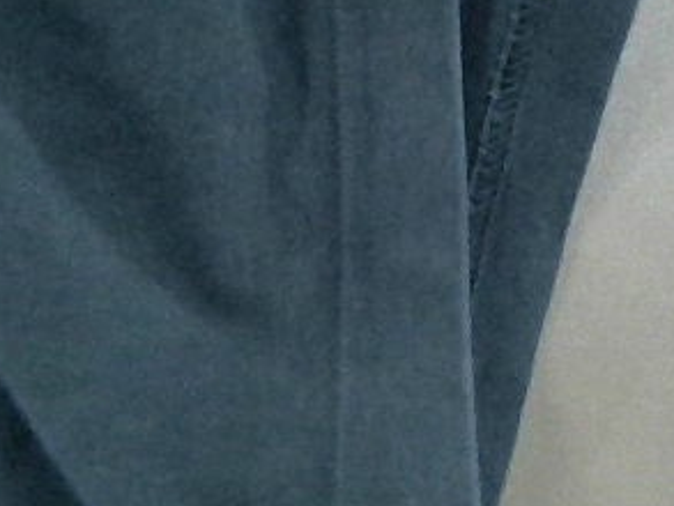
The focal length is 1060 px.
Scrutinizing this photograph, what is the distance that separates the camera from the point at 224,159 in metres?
0.18

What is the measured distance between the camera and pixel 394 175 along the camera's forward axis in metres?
0.18

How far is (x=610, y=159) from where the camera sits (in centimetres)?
19.6

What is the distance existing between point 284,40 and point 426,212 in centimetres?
4.0

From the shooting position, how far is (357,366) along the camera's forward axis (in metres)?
0.18

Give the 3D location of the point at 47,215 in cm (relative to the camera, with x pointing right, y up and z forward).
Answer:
(-4.9, 0.6, 18.3)

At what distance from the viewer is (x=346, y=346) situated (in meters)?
0.18

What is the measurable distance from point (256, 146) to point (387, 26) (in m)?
0.03

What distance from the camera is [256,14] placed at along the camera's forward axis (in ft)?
0.60

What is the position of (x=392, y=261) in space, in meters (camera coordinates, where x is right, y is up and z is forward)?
(0.009, -0.001, 0.175)

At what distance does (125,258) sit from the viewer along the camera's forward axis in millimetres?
184

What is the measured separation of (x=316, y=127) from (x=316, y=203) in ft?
0.04

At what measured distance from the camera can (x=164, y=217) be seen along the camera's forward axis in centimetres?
18.4

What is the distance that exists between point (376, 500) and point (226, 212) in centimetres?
5.4

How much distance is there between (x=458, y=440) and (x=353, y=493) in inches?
0.77

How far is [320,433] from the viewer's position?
0.18m

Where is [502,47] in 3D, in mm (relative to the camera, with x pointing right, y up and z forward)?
(29, 36, 184)
